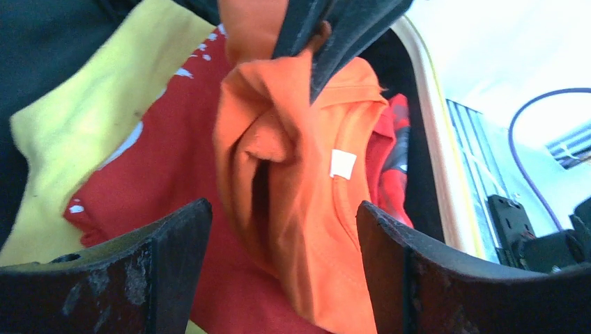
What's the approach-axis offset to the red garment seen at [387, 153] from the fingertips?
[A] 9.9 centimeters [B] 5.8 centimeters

[A]

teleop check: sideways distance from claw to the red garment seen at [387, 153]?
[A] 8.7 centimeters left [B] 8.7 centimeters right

[B]

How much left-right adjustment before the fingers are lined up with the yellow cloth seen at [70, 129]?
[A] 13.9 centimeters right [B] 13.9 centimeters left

[B]

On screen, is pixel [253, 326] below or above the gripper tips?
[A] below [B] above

[A]

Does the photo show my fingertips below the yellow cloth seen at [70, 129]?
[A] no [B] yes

[B]

